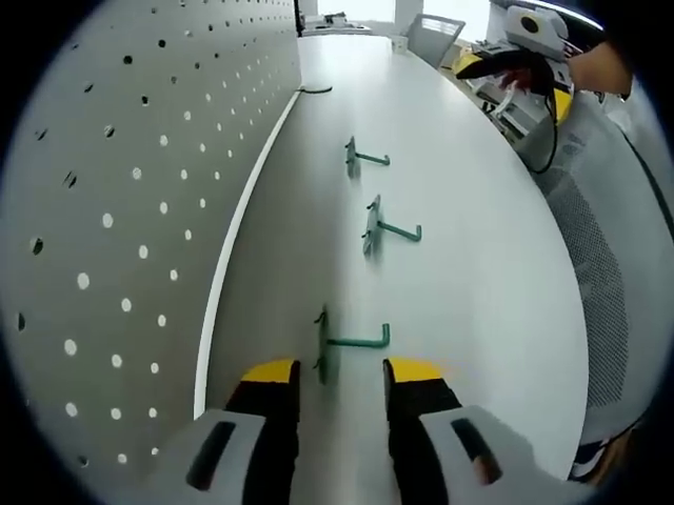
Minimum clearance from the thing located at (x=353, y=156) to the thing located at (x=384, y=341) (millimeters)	132 mm
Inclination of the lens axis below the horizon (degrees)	61 deg
